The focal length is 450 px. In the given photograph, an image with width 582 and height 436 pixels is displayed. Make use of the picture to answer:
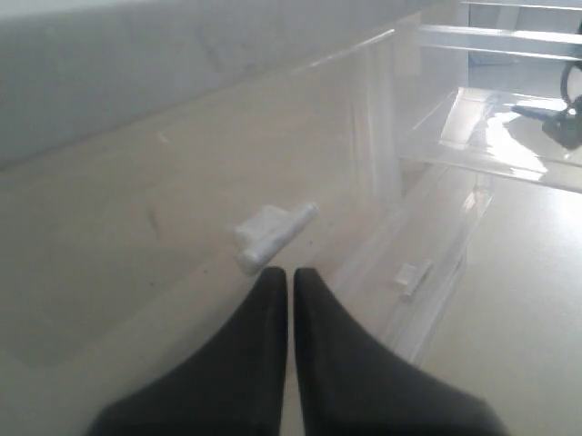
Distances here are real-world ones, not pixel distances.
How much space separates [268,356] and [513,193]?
0.431m

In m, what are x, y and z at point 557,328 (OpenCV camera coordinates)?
(0.175, 0.085, 0.294)

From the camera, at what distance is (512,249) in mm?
375

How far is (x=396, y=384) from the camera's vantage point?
6.0 cm

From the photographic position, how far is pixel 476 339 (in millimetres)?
298

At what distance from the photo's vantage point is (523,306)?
31.7cm

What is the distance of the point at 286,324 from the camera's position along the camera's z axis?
99 millimetres

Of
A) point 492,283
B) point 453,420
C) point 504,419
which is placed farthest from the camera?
point 492,283

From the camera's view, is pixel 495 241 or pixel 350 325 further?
pixel 495 241

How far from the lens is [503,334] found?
298 mm

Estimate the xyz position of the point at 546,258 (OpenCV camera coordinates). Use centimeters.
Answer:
(20.4, 4.8, 35.8)

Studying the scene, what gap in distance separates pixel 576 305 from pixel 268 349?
0.310 m

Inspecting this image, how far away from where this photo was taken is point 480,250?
0.379m

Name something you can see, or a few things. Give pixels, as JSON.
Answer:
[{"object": "white tab handle", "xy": [274, 232]}]

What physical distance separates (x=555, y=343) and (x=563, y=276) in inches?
2.85

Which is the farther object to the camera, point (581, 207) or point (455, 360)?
point (581, 207)

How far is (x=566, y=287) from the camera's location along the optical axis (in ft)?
1.071

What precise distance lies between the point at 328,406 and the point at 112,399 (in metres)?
0.082
